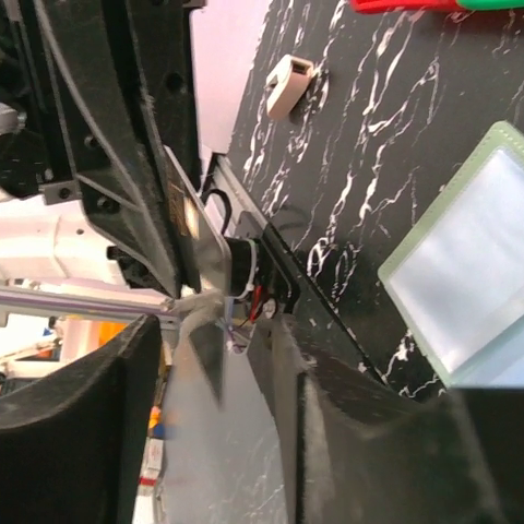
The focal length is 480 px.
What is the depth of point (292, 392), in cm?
8.7
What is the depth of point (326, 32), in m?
0.441
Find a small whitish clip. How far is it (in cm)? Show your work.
Position in the image: (293, 73)
Opposite edges: (267, 111), (303, 59)
Apparent size = √((303 - 267)² + (111 - 59)²) = 63 px
Physical size ≈ 6.0 cm
Distance from the camera = focal length × physical size / apparent size = 480 × 6.0 / 63 = 45.7 cm
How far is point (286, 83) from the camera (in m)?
0.455
